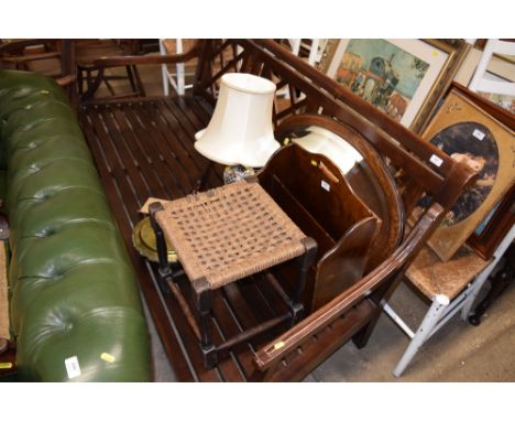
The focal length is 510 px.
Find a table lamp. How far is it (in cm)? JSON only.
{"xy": [240, 122], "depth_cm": 150.2}
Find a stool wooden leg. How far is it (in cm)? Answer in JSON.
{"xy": [161, 248], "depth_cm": 149.8}
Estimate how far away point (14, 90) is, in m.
1.89
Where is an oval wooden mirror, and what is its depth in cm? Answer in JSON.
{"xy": [353, 172], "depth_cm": 146.3}
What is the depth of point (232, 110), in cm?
148.9
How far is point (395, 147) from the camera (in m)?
1.42
